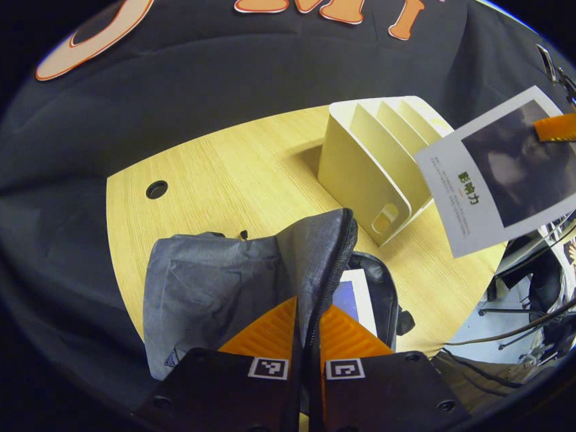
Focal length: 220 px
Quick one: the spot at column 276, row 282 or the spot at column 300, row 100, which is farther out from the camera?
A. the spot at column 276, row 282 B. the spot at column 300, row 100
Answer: B
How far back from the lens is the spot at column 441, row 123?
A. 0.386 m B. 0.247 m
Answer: A
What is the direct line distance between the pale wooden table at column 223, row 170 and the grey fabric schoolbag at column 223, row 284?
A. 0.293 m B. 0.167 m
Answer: A
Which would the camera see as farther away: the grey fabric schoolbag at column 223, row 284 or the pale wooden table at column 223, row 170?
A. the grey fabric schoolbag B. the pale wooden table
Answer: B
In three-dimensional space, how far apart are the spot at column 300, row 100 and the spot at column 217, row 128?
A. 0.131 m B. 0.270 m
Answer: B
